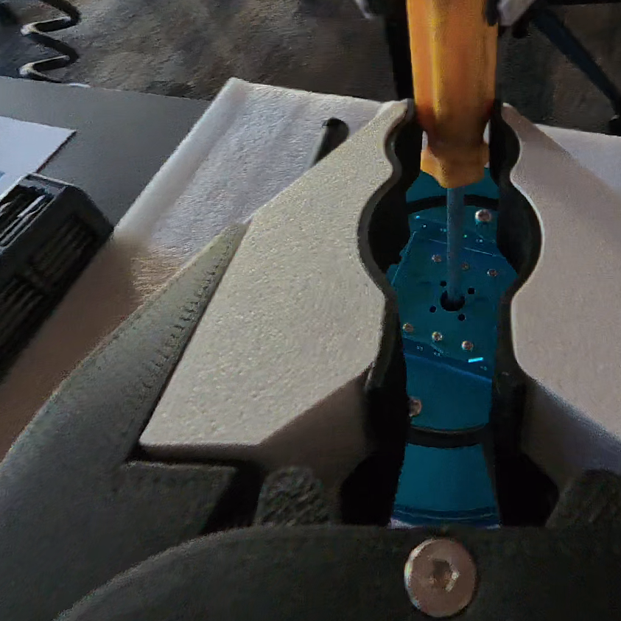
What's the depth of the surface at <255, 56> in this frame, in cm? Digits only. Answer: 151.6
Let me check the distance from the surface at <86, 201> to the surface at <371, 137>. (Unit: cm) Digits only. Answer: 25.1
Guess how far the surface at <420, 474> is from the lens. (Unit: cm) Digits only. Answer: 17.8
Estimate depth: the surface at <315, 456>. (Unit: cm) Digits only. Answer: 7.6
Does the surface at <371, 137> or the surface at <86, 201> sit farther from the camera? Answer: surface at <86, 201>
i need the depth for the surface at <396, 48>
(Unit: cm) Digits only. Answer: 74.9
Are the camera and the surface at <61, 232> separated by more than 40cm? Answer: no
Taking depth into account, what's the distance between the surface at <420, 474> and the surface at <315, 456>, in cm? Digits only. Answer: 11.0
